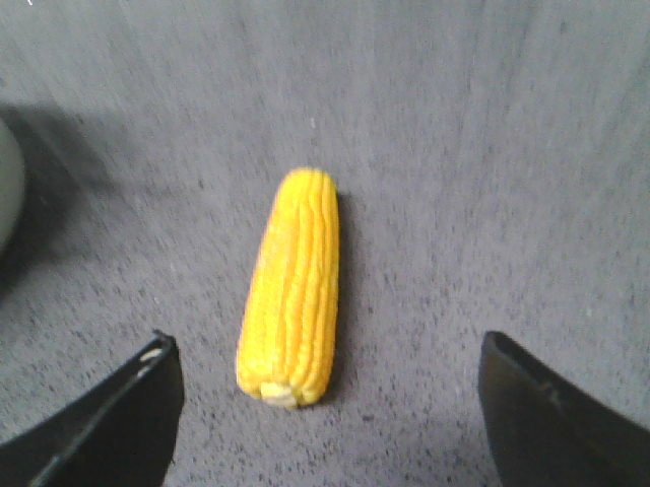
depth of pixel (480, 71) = 0.45 m
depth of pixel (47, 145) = 0.42 m
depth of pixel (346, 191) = 0.37 m
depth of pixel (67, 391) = 0.29 m
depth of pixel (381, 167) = 0.39 m
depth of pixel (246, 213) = 0.36 m
